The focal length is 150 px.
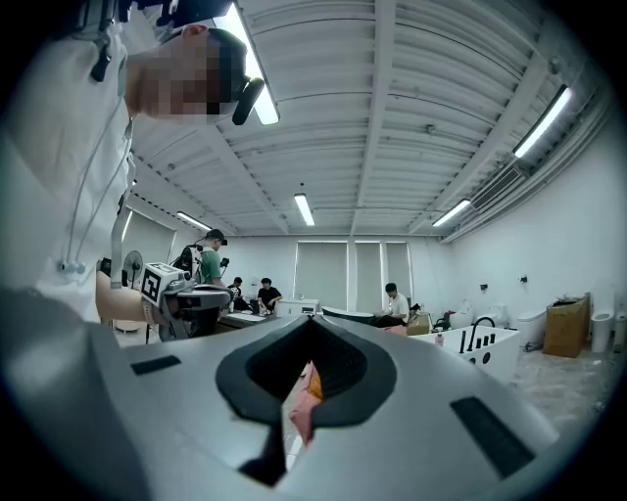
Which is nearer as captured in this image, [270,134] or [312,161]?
[270,134]

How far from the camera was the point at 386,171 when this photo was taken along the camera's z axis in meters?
2.129

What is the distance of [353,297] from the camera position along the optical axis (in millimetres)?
4011

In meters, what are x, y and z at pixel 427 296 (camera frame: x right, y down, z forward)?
(3.301, 1.455, 3.502)

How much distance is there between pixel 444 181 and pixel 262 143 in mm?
3129

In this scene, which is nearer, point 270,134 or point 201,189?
point 270,134

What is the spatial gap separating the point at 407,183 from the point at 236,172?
9.695ft

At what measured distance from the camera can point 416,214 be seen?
328.9cm

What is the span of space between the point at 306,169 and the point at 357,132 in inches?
38.90

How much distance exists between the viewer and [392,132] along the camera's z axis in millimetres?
1458

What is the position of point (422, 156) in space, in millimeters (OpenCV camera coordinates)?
(1625, -1337, 1683)

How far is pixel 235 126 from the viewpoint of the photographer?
1464 mm

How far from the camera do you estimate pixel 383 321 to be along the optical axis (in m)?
2.397

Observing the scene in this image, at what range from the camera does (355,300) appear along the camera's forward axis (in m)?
3.981

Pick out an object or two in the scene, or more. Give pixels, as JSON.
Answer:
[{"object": "orange pillow", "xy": [310, 380]}]

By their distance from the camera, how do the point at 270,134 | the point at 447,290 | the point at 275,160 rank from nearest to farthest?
1. the point at 270,134
2. the point at 275,160
3. the point at 447,290

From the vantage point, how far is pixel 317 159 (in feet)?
6.648

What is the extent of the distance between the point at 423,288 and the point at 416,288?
0.720 feet
